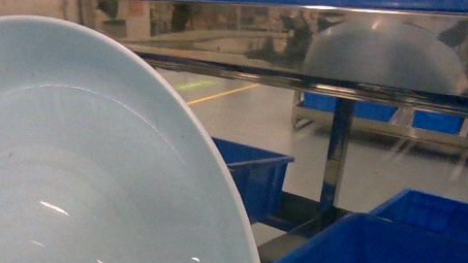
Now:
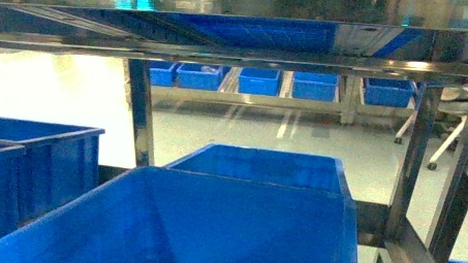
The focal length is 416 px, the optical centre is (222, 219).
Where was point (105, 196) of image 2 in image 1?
[330, 241]
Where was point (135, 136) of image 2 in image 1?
[326, 168]
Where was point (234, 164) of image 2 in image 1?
[428, 214]
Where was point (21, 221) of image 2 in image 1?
hidden
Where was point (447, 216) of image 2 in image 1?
out of view
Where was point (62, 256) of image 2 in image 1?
out of view
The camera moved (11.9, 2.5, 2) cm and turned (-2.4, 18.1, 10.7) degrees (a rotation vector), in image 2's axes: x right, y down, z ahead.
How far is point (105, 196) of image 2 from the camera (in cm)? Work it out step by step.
Match in image 1: (330, 241)
Lens distortion: small
With the camera's turn undone = (330, 241) rotated by (2.4, -18.1, -10.7) degrees = (197, 215)
Parallax in x = 197 − 105 = 92 px
Pixels from centre = 197 − 222 = -25 px
Depth = (focal length × move right − pixels from centre × move ahead) / parallax = (416 × 11.9 − (-25) × 2) / 92 = (4950.4 − (-50)) / 92 = 5000.4 / 92 = 54.4 cm
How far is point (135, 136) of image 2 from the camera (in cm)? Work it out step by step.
Match in image 1: (326, 168)
Lens distortion: small
With the camera's turn undone = (326, 168) rotated by (2.4, -18.1, -10.7) degrees = (181, 146)
Parallax in x = 181 − 135 = 46 px
Pixels from centre = 181 − 222 = -41 px
Depth = (focal length × move right − pixels from centre × move ahead) / parallax = (416 × 11.9 − (-41) × 2) / 46 = (4950.4 − (-82)) / 46 = 5032.4 / 46 = 109.4 cm
